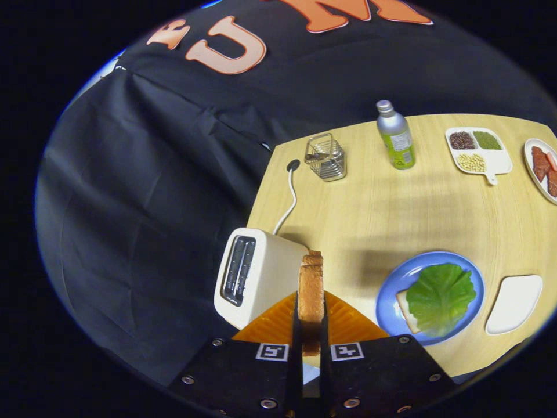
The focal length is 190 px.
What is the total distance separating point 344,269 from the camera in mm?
377

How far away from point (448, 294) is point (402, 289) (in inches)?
3.59

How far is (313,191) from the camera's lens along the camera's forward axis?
554mm

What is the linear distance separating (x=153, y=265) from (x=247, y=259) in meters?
0.651

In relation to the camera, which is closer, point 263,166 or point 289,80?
point 289,80

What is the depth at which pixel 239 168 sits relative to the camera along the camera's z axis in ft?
3.547

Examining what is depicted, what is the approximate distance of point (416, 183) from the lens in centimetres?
34.3

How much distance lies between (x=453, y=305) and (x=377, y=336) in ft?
0.907

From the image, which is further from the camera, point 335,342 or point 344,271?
point 344,271

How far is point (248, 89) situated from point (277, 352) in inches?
34.51

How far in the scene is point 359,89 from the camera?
45.3 centimetres

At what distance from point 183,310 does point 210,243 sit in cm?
43.3

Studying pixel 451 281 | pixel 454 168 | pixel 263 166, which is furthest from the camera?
pixel 263 166

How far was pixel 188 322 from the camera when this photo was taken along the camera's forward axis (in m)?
0.699

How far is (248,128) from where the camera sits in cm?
93.6

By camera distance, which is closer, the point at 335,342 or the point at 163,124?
the point at 335,342

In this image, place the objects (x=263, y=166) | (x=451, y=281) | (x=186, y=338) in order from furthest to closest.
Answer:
(x=263, y=166)
(x=186, y=338)
(x=451, y=281)

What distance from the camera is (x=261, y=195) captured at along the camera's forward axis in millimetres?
731

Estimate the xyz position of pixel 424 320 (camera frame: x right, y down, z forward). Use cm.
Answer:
(23.7, 22.1, 19.5)

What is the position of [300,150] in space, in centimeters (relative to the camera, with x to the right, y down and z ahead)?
(7.7, -25.7, 69.7)

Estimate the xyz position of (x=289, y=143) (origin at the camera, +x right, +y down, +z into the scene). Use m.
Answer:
(0.038, -0.328, 0.782)

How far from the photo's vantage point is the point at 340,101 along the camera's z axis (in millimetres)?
548

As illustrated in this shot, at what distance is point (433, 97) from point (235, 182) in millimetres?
1063
